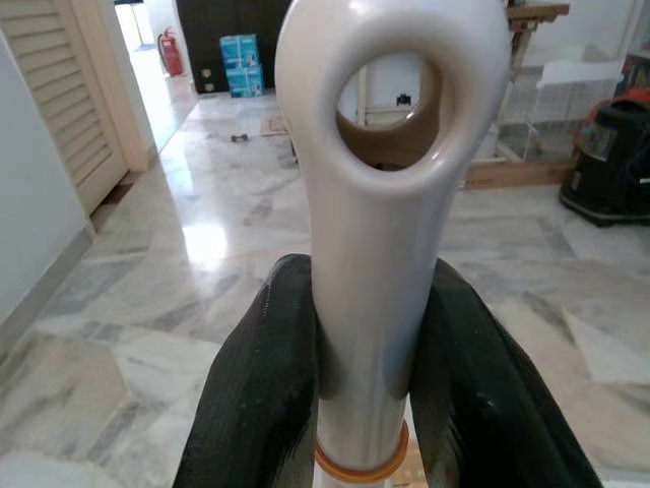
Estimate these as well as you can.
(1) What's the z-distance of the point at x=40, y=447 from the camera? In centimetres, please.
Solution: 88.6 centimeters
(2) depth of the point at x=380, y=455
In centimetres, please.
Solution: 9.9 centimeters
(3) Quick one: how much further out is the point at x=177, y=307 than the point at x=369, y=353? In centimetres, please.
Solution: 116.0 centimeters
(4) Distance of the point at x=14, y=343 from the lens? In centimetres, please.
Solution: 113.0 centimeters
